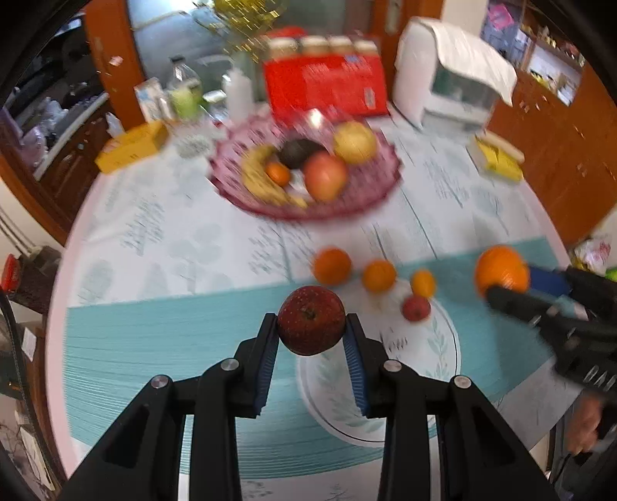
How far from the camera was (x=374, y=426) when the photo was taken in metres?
0.205

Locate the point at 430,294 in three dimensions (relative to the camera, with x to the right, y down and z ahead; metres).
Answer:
(0.150, 0.040, 0.257)

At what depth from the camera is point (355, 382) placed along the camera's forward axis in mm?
81

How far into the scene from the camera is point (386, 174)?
0.303m

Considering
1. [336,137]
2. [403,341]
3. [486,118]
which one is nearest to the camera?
[403,341]

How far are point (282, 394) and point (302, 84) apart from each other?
1.621 ft

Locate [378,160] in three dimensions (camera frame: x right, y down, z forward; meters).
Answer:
(0.109, -0.154, 0.328)

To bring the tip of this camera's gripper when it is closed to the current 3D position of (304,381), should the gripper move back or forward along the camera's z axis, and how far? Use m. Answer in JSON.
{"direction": "forward", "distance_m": 0.100}

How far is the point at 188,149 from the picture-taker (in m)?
0.394

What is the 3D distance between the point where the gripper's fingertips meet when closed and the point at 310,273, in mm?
162

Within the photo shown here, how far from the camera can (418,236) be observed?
0.321 m

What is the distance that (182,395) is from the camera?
0.063 meters

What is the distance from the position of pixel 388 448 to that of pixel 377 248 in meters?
0.282

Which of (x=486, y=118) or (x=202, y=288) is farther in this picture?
(x=486, y=118)

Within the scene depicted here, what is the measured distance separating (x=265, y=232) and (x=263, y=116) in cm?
22.2

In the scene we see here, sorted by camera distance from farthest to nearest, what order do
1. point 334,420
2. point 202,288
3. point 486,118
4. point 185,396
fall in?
point 486,118, point 202,288, point 334,420, point 185,396

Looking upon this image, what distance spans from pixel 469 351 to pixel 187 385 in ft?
1.039

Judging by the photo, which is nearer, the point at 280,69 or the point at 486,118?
the point at 280,69

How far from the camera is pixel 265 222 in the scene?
0.327 m

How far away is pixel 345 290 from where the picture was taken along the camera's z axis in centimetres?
28.1

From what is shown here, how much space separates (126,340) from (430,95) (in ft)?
2.297

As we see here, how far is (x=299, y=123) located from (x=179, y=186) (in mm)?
243

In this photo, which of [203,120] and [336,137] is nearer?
[336,137]

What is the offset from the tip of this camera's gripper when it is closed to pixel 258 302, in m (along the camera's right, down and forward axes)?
(-0.057, 0.013, 0.142)

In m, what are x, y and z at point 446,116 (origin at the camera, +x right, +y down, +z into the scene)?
(0.336, -0.347, 0.418)

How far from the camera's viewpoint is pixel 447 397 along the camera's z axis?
0.061 m

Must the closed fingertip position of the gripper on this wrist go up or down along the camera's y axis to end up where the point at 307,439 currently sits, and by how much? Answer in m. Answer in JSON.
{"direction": "down", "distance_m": 0.153}
